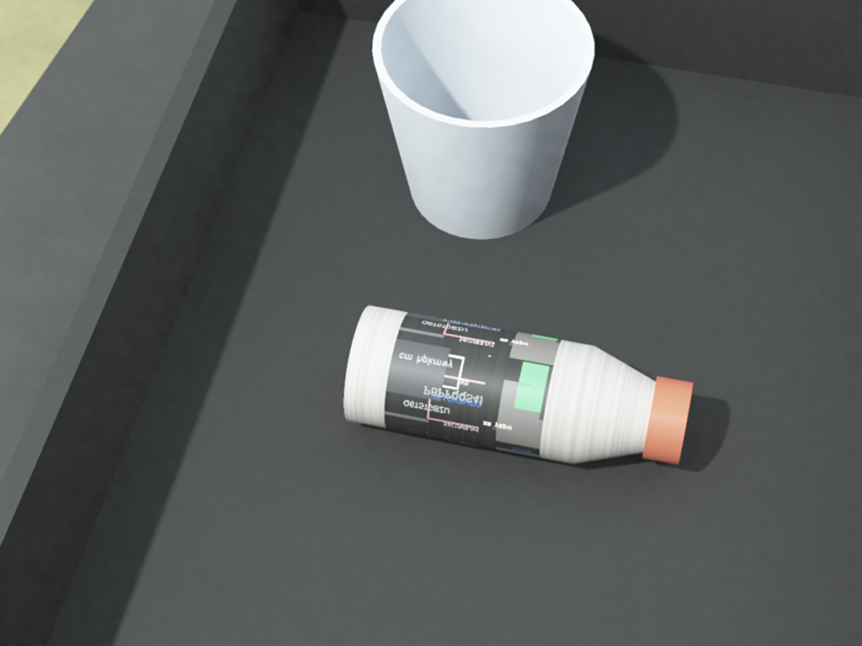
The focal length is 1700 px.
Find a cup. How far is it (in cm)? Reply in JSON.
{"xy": [482, 83], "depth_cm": 70.3}
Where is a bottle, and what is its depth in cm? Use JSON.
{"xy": [508, 390], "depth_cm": 59.8}
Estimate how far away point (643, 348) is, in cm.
65.7
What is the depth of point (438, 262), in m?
0.684
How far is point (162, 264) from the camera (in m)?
0.638
